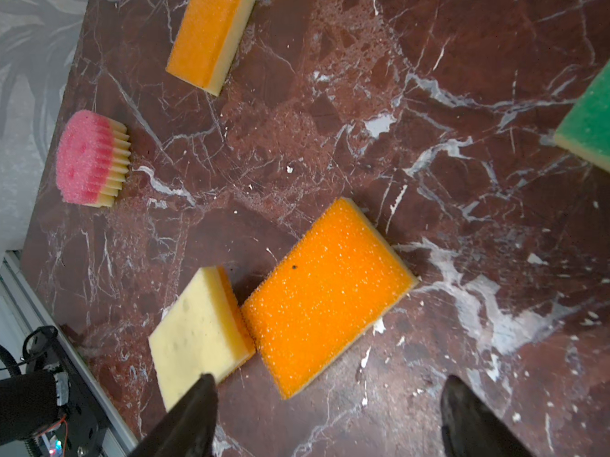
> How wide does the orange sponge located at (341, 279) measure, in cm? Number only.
6.9
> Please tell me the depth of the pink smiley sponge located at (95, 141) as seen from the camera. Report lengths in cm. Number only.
34.2
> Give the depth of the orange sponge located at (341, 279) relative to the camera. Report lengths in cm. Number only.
19.3
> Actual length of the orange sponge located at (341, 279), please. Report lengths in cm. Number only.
11.5
